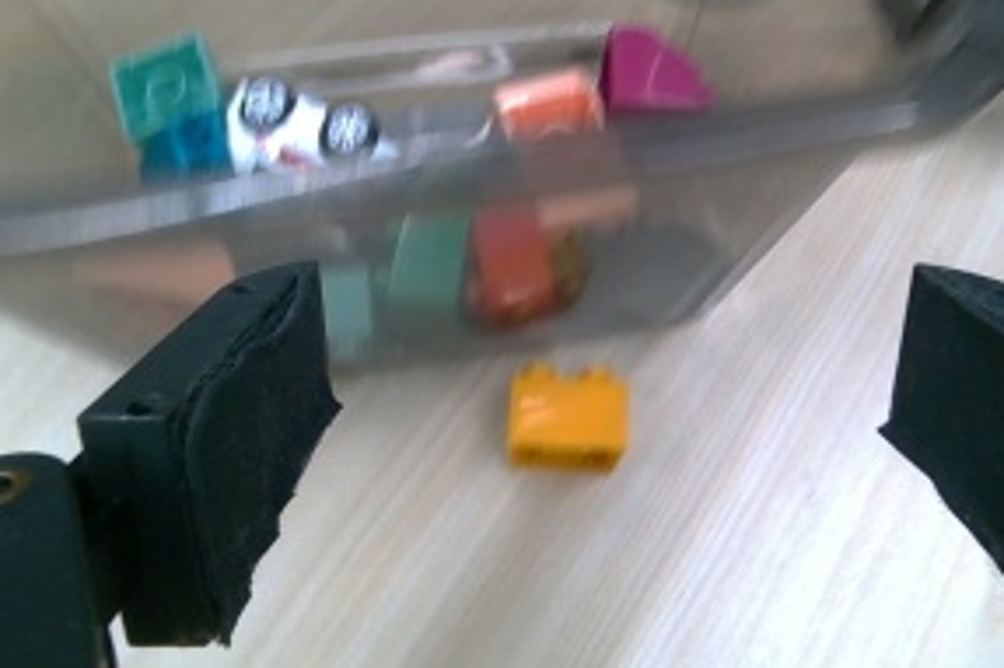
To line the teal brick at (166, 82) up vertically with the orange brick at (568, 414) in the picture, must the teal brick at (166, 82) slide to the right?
Yes
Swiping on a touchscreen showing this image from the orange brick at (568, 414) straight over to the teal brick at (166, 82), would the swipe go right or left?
Left
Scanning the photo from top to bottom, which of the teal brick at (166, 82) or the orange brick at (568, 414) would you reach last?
The orange brick
